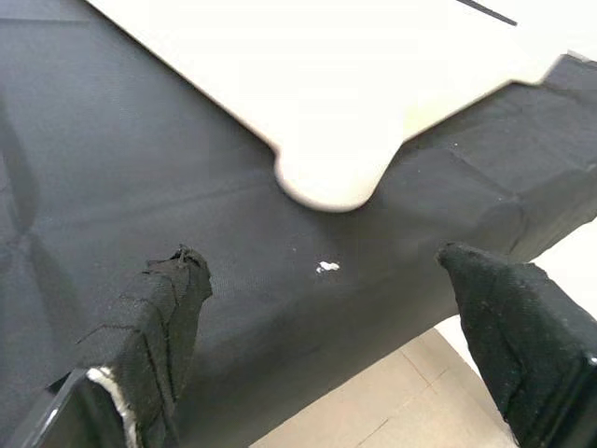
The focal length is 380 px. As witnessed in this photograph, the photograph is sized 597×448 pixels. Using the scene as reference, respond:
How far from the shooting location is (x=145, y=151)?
201 millimetres

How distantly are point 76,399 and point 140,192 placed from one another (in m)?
0.139

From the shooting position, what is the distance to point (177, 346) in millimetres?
79

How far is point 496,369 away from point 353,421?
2.603ft

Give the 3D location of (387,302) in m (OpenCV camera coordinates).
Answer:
(0.043, 0.041, 0.193)

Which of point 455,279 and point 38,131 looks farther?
point 38,131

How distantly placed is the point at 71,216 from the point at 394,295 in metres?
0.156

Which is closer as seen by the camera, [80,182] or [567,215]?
[80,182]

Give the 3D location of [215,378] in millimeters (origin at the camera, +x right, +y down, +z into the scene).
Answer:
(-33, 59, 142)

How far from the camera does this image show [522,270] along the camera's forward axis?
0.078 m

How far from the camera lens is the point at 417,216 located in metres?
0.213

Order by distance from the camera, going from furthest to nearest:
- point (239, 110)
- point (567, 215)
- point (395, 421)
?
point (395, 421)
point (567, 215)
point (239, 110)

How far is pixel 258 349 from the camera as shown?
15.5 centimetres

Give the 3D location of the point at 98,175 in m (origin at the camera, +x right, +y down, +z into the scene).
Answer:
(-0.100, -0.022, 0.182)

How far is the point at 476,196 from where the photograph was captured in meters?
0.238

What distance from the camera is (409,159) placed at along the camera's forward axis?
0.249 metres

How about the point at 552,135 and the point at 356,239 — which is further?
the point at 552,135

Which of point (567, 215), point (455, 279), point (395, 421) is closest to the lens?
point (455, 279)

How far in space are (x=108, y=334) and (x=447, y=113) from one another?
0.284m

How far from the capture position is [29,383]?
0.117 metres

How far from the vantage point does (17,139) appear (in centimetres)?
18.4

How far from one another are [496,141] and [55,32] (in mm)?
328

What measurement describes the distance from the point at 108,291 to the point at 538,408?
0.460ft
